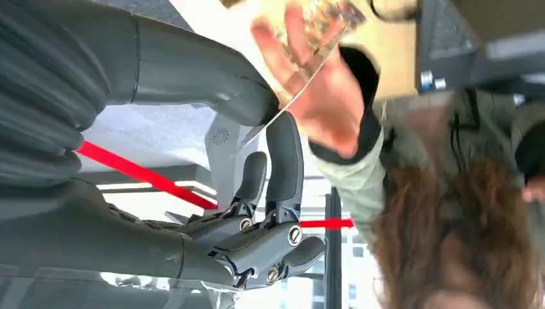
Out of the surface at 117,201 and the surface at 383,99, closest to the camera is the surface at 383,99.
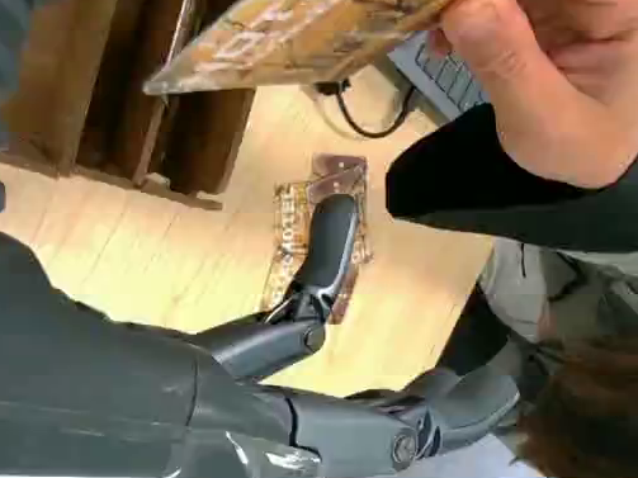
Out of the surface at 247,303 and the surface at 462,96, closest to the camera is the surface at 247,303.
